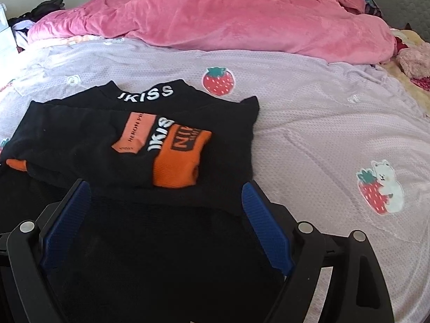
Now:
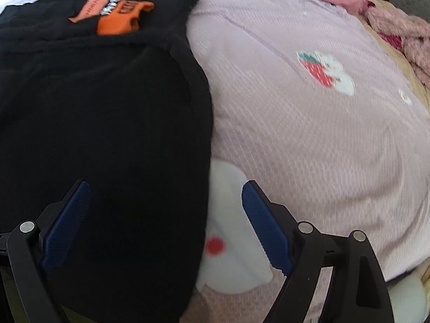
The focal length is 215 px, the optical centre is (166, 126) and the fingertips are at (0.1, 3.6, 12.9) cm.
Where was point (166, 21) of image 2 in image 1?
[228, 156]
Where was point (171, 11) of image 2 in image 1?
[231, 138]
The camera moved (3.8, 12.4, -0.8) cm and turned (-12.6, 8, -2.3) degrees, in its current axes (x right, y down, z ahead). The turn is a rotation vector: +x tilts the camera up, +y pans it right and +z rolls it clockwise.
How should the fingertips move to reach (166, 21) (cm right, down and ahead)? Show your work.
Match in image 1: (228, 156)
Lens distortion: too large to triangulate
Depth ≈ 25.1 cm
Right of the camera ≈ 0.0 cm
Down from the camera ≈ -13.4 cm
Offset = (right, down, depth) - fingertips = (0.0, -13.4, 25.1) - (0.1, 3.6, 12.9) = (-0.1, -17.0, 12.2) cm
Between the fingers? no
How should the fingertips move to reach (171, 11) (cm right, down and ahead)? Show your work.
Match in image 1: (231, 138)
Lens distortion: too large to triangulate
Depth ≈ 26.0 cm
Right of the camera ≈ 0.6 cm
Down from the camera ≈ -15.4 cm
Offset = (right, down, depth) - fingertips = (0.6, -15.4, 26.0) - (0.1, 3.6, 12.9) = (0.5, -19.0, 13.1) cm
Between the fingers? no
